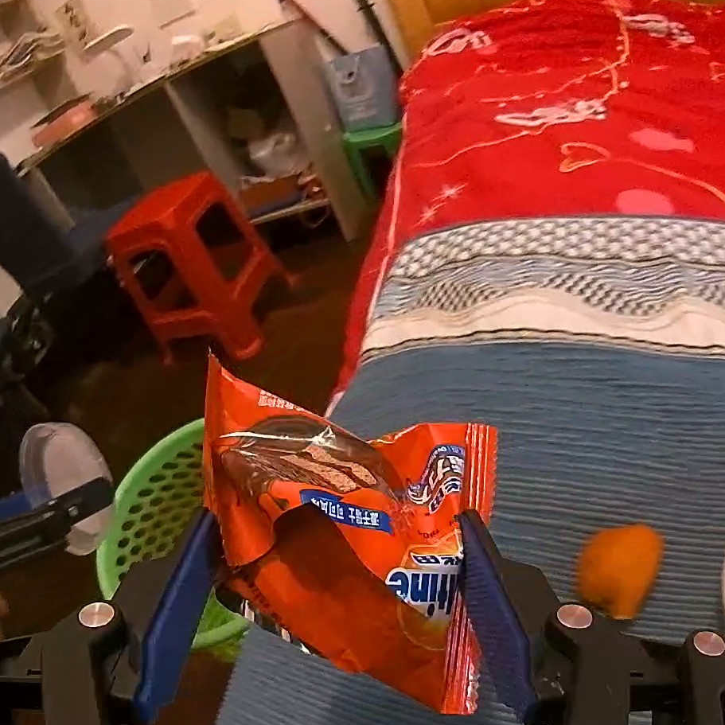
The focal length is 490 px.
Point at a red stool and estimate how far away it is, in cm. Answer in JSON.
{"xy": [165, 223], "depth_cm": 110.7}
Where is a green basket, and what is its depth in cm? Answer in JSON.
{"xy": [156, 499], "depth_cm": 56.5}
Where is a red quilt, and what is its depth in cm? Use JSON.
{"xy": [559, 104], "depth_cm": 63.5}
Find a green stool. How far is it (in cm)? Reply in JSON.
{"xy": [377, 140], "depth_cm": 151.3}
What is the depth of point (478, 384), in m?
0.312
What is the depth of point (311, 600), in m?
0.109
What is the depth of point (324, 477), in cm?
11.3
